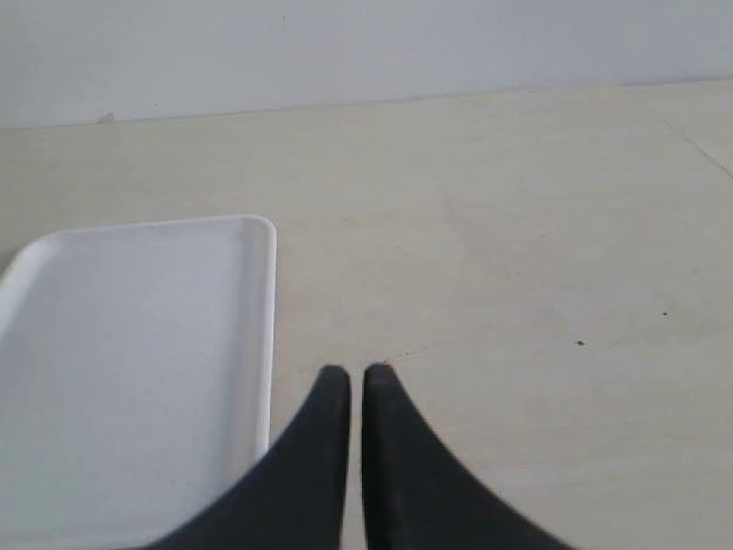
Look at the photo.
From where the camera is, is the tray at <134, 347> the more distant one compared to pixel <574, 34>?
no
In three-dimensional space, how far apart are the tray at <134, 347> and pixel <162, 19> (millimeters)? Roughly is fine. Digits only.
379
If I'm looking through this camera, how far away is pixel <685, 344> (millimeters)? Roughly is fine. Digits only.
339
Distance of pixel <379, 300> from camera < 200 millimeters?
no
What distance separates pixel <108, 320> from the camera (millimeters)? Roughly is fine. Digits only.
382
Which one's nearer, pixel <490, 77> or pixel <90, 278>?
pixel <90, 278>
